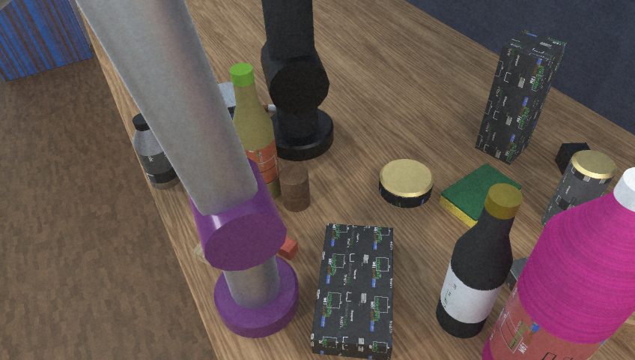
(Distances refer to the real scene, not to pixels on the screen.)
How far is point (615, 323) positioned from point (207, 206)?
360mm

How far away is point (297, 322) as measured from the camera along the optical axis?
0.578 metres

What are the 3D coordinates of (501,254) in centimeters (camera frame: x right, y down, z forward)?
(18.3, 7.4, 44.3)

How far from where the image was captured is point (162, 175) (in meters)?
0.736

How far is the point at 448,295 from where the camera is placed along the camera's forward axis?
20.40 inches

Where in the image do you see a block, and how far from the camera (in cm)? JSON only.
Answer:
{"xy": [288, 249], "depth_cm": 63.4}

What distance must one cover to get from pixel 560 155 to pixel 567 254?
461mm

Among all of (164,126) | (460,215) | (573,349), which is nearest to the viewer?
(164,126)

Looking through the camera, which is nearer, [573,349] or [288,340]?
[573,349]

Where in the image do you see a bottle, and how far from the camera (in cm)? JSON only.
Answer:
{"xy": [479, 265], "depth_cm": 45.2}

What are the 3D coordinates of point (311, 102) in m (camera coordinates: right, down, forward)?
(-0.010, -0.125, 0.716)

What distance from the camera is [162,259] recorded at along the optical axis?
1.700m

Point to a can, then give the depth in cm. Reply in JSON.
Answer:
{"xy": [406, 183], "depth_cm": 69.5}

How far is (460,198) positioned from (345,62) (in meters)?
0.473

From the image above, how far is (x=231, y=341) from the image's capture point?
56.4 cm

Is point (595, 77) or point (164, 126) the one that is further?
point (595, 77)

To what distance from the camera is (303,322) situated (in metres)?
0.578

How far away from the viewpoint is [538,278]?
0.380 meters

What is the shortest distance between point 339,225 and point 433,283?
151 millimetres

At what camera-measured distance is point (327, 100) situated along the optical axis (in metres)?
0.916
